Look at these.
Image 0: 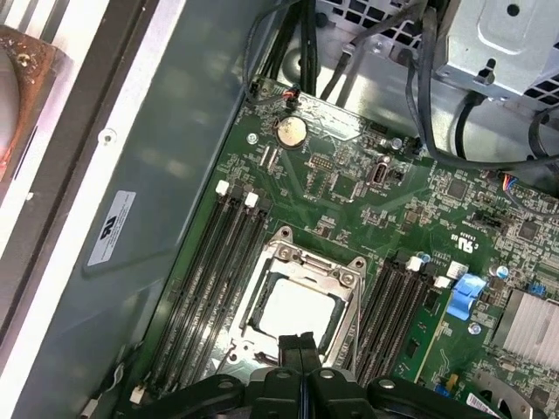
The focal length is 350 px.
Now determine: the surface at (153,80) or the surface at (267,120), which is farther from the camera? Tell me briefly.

the surface at (267,120)

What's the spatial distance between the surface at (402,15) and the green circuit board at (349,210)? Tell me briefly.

Straight line: 12.9 cm.

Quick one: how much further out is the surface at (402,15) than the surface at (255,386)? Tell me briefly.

Around 11.2 cm, I think.

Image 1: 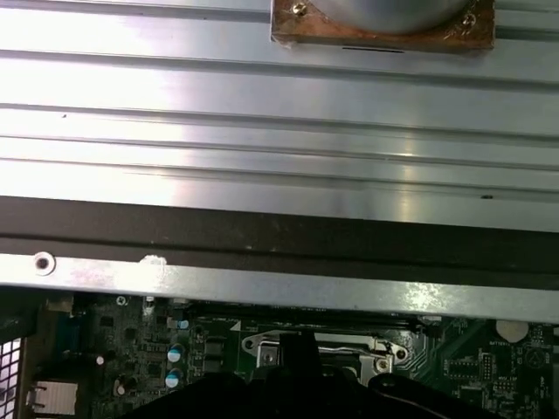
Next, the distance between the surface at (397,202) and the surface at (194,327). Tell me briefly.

About 16.2 cm.

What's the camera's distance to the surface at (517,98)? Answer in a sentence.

The depth is 24.8 cm.

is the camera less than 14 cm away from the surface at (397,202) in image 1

no

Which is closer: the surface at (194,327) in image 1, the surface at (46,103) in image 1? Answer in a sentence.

The surface at (194,327) in image 1 sits closer.

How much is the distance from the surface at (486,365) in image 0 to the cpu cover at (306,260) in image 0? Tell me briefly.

14.7 cm

